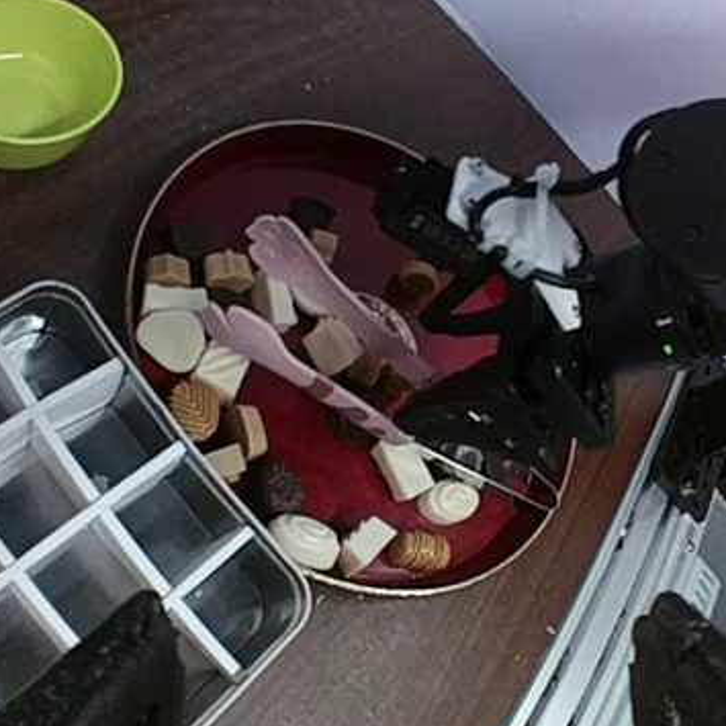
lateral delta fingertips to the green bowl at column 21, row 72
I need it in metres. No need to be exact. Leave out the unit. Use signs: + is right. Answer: -0.23
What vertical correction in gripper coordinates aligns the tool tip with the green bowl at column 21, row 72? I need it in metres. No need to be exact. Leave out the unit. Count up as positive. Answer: 0.05
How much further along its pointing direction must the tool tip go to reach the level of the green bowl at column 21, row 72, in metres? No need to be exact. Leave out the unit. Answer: 0.31
